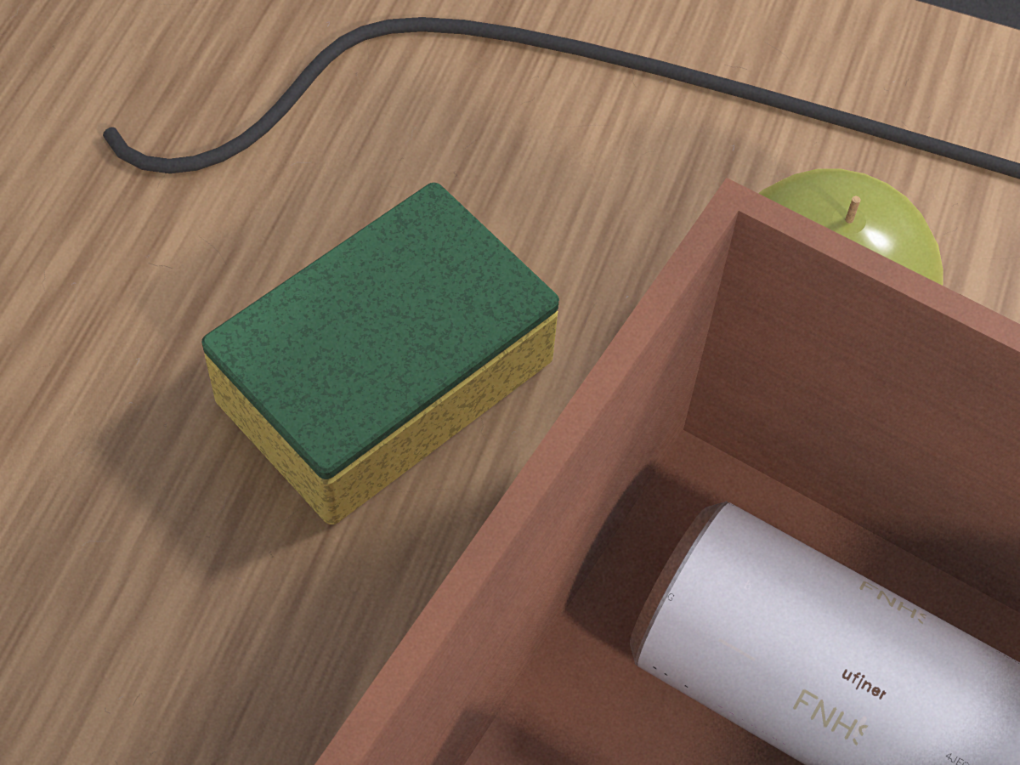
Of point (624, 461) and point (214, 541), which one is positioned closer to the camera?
point (624, 461)

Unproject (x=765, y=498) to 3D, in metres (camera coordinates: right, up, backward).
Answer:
(0.079, -0.036, -0.526)

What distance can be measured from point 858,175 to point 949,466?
101mm

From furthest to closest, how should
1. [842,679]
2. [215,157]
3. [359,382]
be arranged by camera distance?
[215,157] > [359,382] > [842,679]

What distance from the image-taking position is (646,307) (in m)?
0.421

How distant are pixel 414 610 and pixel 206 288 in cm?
13.5

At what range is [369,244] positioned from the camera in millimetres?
528

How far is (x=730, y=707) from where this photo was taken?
460 mm

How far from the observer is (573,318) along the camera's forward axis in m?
0.561

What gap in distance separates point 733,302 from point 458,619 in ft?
0.456

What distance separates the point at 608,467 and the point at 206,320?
0.554 feet

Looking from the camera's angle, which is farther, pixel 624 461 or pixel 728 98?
pixel 728 98

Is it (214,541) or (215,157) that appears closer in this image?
(214,541)

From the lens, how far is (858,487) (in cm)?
50.6

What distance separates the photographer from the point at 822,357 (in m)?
0.466

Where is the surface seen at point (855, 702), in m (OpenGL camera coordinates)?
(0.090, -0.083, -0.442)

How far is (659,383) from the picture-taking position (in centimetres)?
45.8

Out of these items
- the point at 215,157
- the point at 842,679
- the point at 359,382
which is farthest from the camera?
the point at 215,157

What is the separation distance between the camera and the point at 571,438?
1.316 feet

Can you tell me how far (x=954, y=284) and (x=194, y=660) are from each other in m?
0.279

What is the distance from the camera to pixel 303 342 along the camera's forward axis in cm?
50.9

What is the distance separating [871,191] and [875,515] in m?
0.098

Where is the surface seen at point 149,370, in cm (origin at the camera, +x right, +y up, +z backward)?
(-11.6, 0.4, -54.5)
